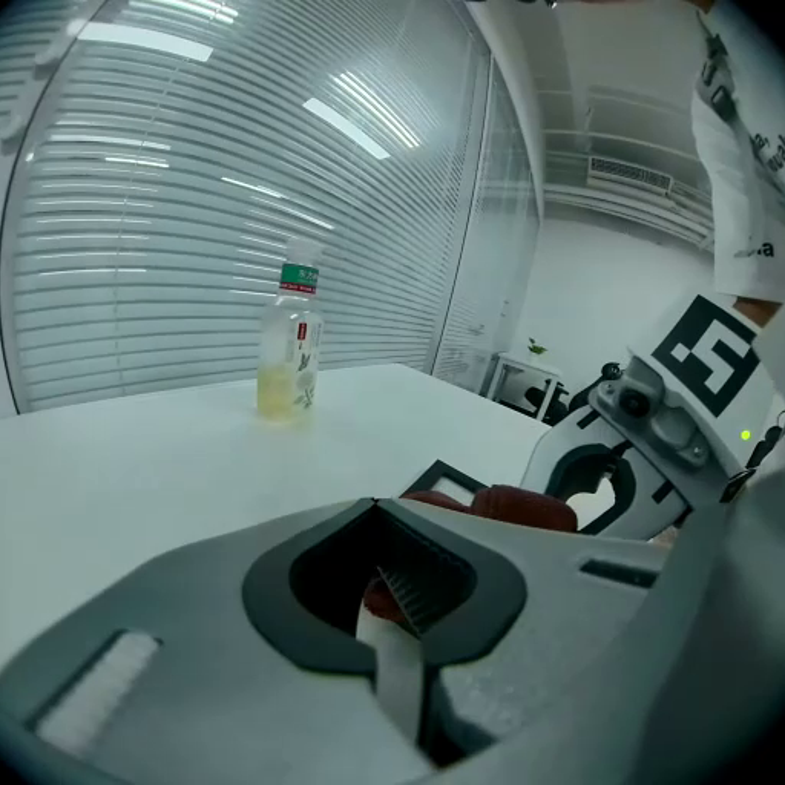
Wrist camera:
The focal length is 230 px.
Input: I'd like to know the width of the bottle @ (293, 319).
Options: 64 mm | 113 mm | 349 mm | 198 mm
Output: 64 mm
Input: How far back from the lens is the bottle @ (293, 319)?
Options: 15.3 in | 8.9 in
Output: 8.9 in
